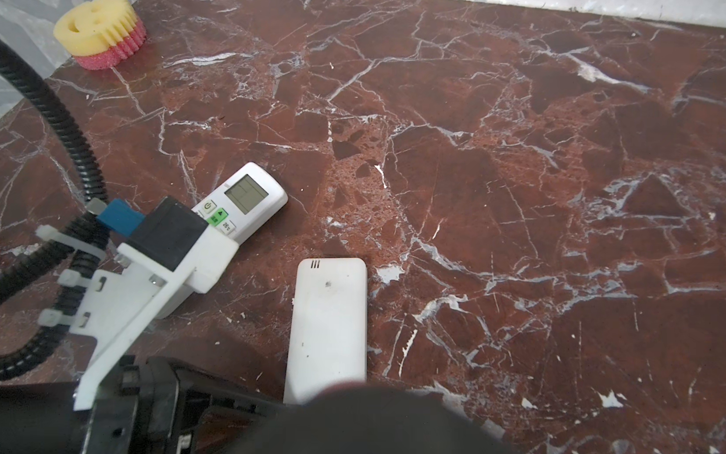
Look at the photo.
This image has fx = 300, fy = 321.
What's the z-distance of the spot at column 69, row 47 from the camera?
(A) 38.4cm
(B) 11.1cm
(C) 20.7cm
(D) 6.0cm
(A) 38.4cm
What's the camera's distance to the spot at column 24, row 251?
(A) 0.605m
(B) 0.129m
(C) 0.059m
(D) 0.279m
(D) 0.279m
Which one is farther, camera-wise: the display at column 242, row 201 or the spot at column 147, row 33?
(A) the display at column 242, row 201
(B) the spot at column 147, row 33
(B) the spot at column 147, row 33
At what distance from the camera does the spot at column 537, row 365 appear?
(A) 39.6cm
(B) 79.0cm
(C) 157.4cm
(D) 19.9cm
(D) 19.9cm
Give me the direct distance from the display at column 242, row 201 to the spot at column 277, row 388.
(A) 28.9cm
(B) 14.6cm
(B) 14.6cm
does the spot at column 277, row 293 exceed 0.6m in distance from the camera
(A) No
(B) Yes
(A) No
